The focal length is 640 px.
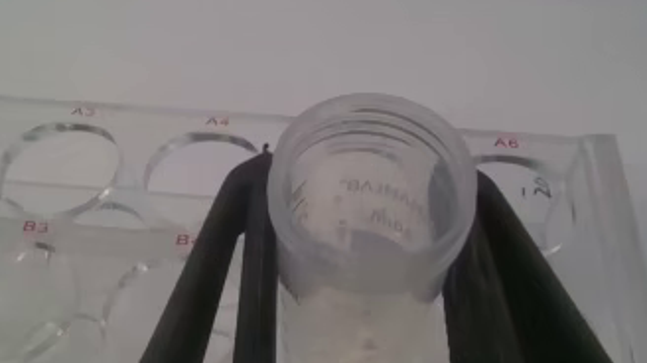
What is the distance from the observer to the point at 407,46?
0.282m

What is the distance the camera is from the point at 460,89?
269mm

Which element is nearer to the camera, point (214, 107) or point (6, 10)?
point (214, 107)

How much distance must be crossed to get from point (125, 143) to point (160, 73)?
0.369 ft

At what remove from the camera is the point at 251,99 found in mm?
261

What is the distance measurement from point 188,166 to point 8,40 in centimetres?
16.1

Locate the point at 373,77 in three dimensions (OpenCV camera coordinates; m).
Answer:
(0.021, -0.043, 0.271)

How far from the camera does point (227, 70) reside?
0.270 metres

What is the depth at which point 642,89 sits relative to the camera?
0.883 feet

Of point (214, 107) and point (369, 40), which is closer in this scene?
point (214, 107)

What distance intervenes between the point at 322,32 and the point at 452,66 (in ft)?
0.191

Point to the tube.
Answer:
(371,214)

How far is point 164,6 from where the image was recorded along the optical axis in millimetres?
290

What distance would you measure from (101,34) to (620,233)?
0.223 meters

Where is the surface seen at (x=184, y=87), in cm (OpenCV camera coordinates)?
(-5.7, -3.8, 26.3)

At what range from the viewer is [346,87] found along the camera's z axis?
0.268 m

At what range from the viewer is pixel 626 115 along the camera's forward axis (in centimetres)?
26.1

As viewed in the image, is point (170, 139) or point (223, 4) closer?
point (170, 139)
